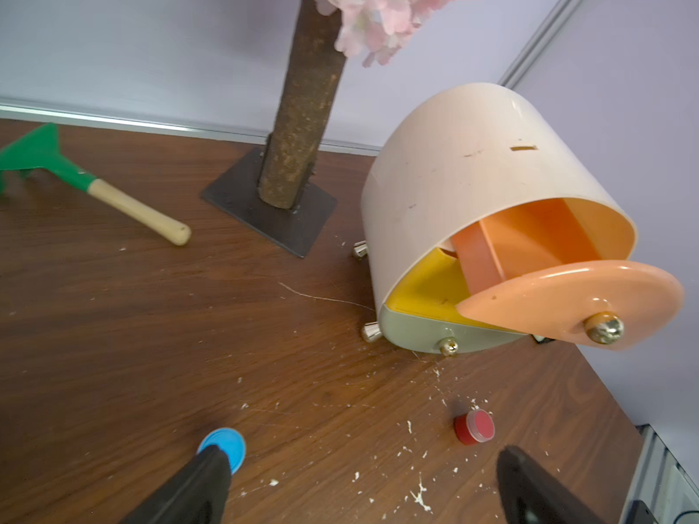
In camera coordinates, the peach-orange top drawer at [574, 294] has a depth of eighteen centimetres.
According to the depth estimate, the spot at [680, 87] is fifty centimetres from the camera.
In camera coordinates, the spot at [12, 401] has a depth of twenty-one centimetres.
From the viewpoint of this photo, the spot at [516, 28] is sixty-two centimetres away.
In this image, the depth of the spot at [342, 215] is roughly forty-eight centimetres.
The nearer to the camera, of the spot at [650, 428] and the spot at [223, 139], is the spot at [223, 139].
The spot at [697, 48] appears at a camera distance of forty-eight centimetres.
